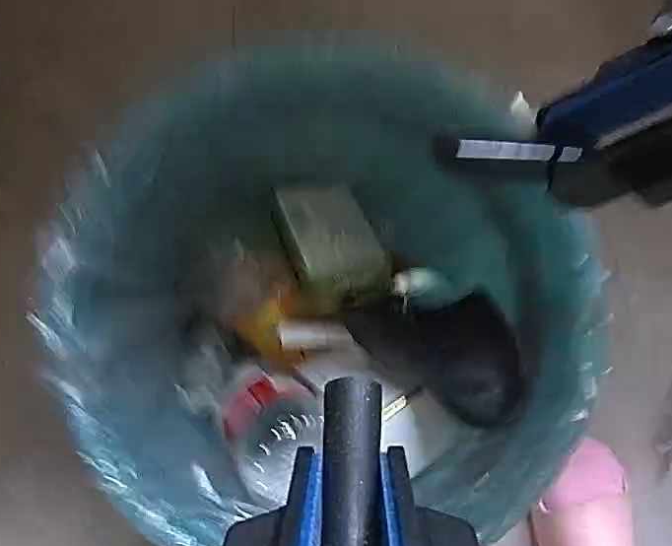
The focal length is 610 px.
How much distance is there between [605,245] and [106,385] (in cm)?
46.4

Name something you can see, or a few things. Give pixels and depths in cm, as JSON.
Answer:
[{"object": "teal bin", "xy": [152, 188], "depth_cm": 30.1}, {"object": "black tube", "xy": [351, 474], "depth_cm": 11.1}]

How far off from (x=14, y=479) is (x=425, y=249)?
16.18 inches

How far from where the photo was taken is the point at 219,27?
0.538 meters

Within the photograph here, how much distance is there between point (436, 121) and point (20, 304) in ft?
1.316

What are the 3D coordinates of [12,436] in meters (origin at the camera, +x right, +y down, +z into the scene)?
(-0.292, 0.139, 0.475)

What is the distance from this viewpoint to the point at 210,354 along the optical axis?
37.7 centimetres

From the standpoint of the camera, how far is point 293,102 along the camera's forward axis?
0.293 metres

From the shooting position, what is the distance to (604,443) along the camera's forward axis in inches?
20.49

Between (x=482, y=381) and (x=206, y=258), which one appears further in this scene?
(x=206, y=258)

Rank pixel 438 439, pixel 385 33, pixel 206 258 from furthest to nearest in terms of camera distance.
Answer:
pixel 385 33, pixel 206 258, pixel 438 439

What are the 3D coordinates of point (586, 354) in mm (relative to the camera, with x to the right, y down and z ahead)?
(108, 33, 244)

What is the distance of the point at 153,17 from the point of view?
53.3cm

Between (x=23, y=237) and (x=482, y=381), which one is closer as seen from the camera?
(x=482, y=381)

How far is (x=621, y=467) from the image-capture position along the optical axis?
510mm

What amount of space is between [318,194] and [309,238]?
30mm

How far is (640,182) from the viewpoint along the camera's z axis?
12.4 cm

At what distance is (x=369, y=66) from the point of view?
10.36 inches
